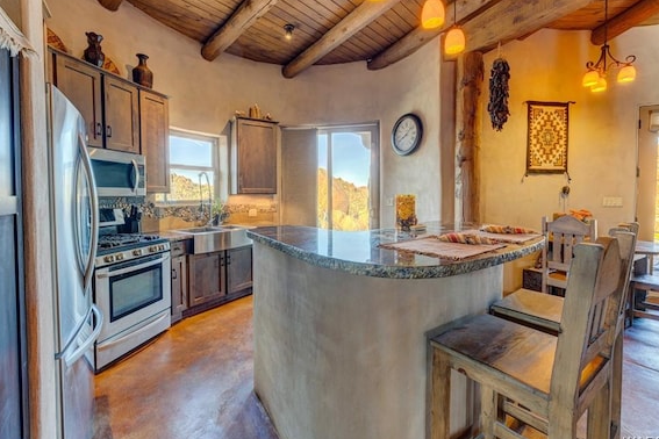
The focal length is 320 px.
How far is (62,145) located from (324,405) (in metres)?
1.55

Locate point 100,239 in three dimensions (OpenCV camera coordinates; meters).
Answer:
(-1.95, 0.17, 2.65)

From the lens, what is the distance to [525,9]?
296cm

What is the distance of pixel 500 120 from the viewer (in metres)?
3.47

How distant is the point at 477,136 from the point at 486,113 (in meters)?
0.55

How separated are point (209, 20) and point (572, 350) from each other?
4098 millimetres

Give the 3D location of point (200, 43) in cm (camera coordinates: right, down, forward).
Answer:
(-162, -221, 388)

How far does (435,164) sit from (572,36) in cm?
237

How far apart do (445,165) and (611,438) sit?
2.81m

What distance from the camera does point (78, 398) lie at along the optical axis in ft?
4.85

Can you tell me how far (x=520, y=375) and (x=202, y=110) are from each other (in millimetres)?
4085

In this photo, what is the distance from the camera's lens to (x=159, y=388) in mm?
2208

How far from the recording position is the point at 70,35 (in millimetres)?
2681

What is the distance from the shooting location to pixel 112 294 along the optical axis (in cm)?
239

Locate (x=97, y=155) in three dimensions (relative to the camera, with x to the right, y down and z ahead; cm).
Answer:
(-193, -54, 257)

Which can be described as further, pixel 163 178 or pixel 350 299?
pixel 163 178

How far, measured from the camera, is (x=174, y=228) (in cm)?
378

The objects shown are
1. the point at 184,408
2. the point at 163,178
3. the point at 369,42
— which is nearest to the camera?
the point at 184,408

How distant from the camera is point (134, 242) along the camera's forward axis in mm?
2647

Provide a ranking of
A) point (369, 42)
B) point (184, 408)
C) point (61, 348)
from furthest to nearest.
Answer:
point (369, 42) > point (184, 408) > point (61, 348)

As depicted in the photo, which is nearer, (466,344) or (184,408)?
(466,344)

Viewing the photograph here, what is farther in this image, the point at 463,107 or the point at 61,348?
the point at 463,107

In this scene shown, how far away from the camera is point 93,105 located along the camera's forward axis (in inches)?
99.3
